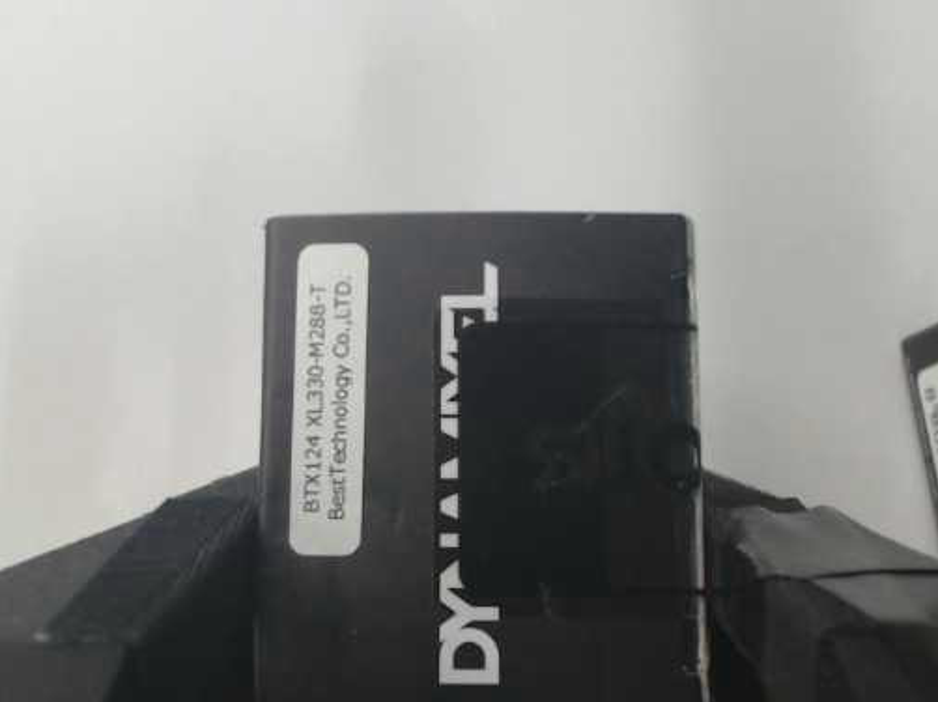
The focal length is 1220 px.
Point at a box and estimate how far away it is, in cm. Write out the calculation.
Pixel: (483, 462)
Edges: (262, 478), (699, 478)
Apparent size = 699 - 262 = 437 px
Actual size ~ 4.6 cm
Depth = focal length * actual size / apparent size = 1220 * 4.6 / 437 = 12.8 cm
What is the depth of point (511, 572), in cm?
12.5
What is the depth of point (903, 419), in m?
0.199
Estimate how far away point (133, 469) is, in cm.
19.0
